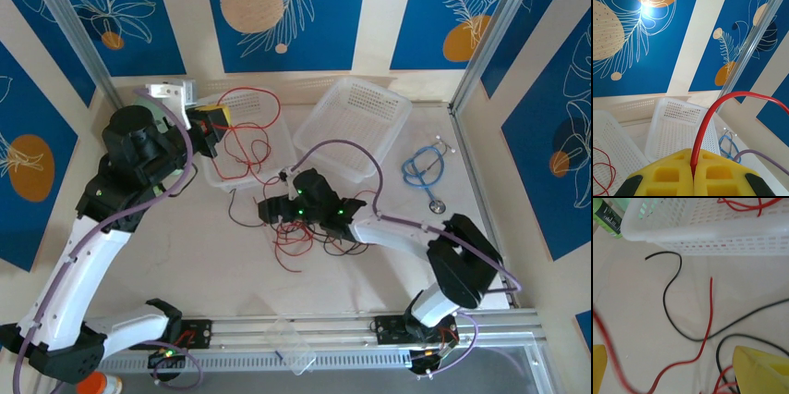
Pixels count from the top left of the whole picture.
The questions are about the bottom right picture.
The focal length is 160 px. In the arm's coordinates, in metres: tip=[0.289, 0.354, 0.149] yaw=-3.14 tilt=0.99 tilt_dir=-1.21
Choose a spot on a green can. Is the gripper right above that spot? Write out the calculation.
Green can: pixel (603, 212)
Spot straight below the gripper: (719, 362)
Gap right in the image: about -0.200 m
Gap up in the image: about 0.307 m
Image right, in the arm's axes = (cos(yaw), sin(yaw)) = (cos(-3.14), sin(-3.14)) = (-1.000, -0.002)
Image up, in the arm's axes = (-sin(yaw), cos(yaw)) = (0.002, -1.000)
Move = gap right * image right + gap up * image up = -0.200 * (-1.000, -0.002) + 0.307 * (0.002, -1.000) = (0.201, -0.307) m
Goal = tip + move = (0.289, 0.354) + (0.201, -0.307) = (0.490, 0.047) m
Length of the move = sqrt(0.201^2 + (-0.307)^2) = 0.367 m
Lined up (within 0.02 m)? 0.367 >= 0.02, so no
